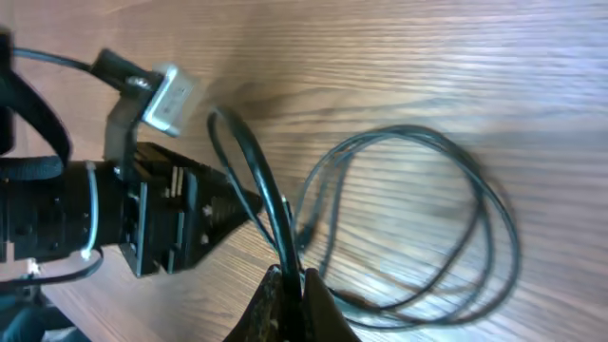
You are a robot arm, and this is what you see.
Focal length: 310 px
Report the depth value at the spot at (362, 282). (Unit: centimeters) approx. 28.0 centimeters
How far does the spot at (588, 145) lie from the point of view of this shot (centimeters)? approx. 18.5 centimeters
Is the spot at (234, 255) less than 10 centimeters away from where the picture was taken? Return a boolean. false
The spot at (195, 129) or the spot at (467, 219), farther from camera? the spot at (195, 129)
